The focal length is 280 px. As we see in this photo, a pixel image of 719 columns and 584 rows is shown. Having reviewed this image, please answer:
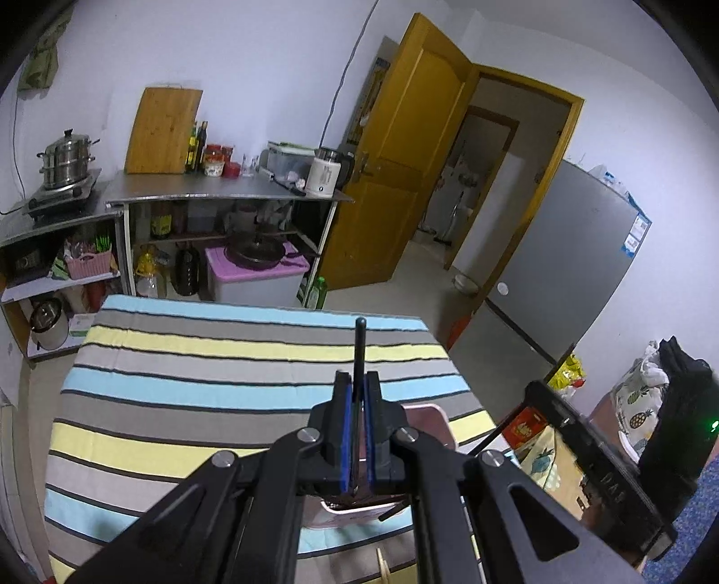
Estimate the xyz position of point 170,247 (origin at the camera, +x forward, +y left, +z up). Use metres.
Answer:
(1.227, 1.003, 0.332)

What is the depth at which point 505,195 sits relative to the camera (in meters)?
2.43

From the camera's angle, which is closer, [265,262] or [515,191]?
[265,262]

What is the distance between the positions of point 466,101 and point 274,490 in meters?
2.23

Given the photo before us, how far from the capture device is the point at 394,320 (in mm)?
670

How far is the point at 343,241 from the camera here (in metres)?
1.70

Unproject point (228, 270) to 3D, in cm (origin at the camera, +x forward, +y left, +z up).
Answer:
(123.0, 61.1, 18.5)

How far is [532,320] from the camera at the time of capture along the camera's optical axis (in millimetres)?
1043

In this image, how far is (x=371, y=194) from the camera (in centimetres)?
158.7

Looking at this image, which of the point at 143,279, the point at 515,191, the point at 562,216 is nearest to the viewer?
the point at 562,216

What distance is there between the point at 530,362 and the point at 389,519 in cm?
108.8

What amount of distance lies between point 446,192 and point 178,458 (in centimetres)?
405.0

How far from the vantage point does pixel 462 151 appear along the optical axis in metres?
3.18

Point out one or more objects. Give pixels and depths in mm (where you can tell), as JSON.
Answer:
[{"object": "striped tablecloth", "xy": [216, 382], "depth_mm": 362}, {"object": "grey fridge", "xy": [575, 270], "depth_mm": 859}, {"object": "steel kitchen rack", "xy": [225, 193], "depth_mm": 947}, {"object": "thin black utensil", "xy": [360, 346]}, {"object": "yellow door", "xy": [405, 157], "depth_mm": 1539}, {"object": "pink holder", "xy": [432, 427]}]

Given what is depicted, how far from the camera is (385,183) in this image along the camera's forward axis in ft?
5.21

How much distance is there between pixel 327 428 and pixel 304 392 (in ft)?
1.12

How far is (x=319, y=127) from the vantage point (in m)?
1.42
